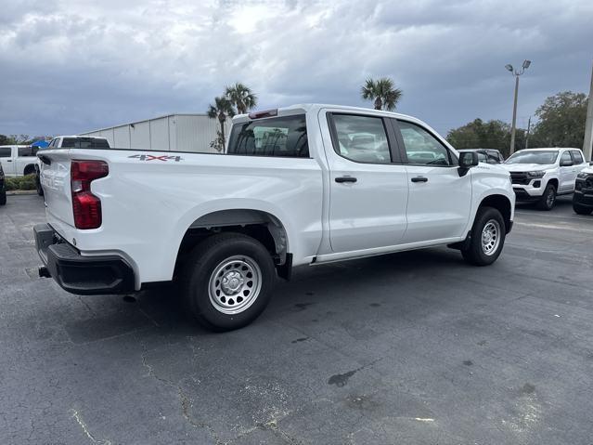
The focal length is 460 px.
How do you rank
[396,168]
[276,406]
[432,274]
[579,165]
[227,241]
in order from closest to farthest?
1. [276,406]
2. [227,241]
3. [396,168]
4. [432,274]
5. [579,165]

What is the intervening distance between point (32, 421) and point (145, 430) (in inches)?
27.4

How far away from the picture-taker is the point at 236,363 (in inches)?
137

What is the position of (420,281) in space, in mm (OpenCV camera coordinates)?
(1550, 728, 5768)

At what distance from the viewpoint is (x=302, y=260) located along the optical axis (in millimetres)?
4434

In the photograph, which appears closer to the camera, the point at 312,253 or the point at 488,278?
the point at 312,253

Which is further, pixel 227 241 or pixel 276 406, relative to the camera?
pixel 227 241

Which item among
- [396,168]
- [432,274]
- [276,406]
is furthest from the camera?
[432,274]

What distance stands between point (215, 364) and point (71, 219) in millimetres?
1539

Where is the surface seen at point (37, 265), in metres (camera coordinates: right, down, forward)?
(-3.61, 0.60, 6.46)

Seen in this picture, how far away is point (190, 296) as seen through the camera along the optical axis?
147 inches

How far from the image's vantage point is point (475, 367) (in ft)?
11.3

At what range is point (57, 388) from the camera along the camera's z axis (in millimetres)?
3121

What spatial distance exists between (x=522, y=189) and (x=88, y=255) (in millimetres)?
13177

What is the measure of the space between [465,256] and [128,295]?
444cm

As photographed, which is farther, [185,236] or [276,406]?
[185,236]

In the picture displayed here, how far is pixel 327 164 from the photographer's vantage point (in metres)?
4.43

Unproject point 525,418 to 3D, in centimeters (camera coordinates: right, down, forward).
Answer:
(139, 119, 281)

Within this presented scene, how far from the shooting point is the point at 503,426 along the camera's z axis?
2.73m

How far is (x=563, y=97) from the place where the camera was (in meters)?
49.4

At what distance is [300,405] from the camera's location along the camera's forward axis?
9.62ft

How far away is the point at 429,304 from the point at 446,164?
1823 millimetres

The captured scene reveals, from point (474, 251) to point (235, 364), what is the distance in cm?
410
